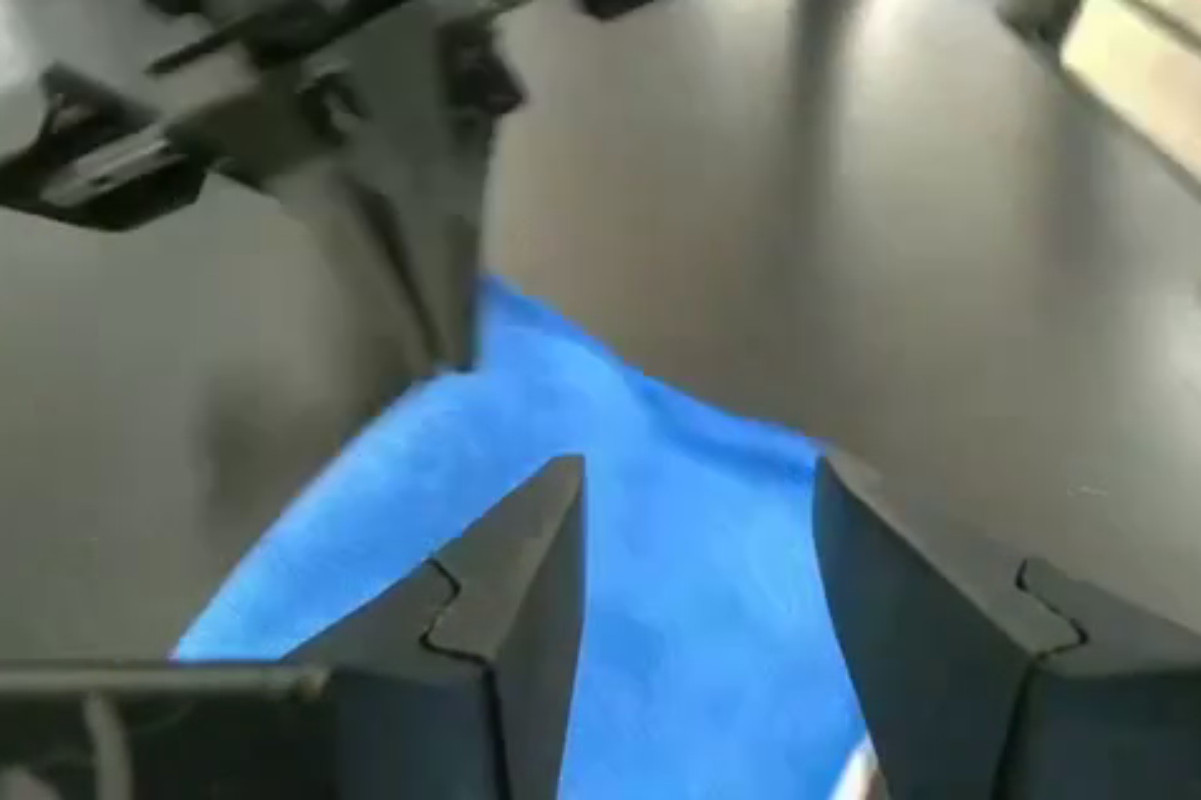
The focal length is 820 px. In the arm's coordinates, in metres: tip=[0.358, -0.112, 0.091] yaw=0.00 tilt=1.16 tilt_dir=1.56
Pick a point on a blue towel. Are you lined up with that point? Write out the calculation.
Blue towel: pixel (715, 710)
Where the gripper would land if lowered straight down: (667, 755)
Gap right in the image ≈ 0.011 m
Gap up in the image ≈ 0.010 m
Image right, in the arm's axes = (cos(yaw), sin(yaw)) = (cos(0.00), sin(0.00)) = (1.000, 0.000)
Image up, in the arm's axes = (-sin(yaw), cos(yaw)) = (0.000, 1.000)
Move = gap right · image right + gap up · image up = 0.011 · (1.000, 0.000) + 0.010 · (0.000, 1.000) = (0.011, 0.010) m
Target = tip + move = (0.358, -0.112) + (0.011, 0.010) = (0.369, -0.102) m
Distance to move = √(0.011² + 0.010²) = 0.015 m
Lined up (within 0.02 m)? 0.015 < 0.02, so yes
